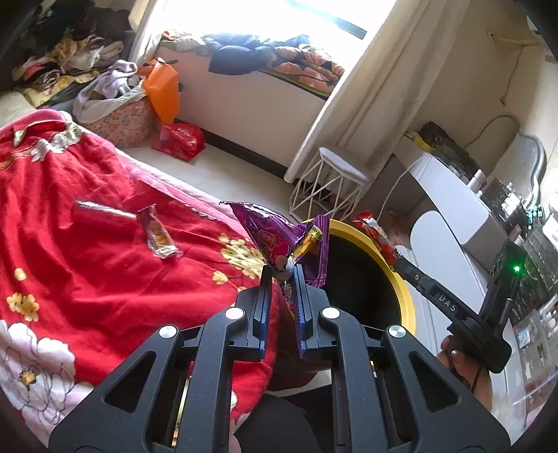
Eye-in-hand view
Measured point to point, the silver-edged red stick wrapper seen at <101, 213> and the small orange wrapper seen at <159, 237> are 8.1 cm apart.
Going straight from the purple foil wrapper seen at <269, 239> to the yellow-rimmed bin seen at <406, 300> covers 34.4 cm.
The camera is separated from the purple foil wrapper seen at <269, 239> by 11.0 cm.
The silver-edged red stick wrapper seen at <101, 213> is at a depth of 18.6 cm.
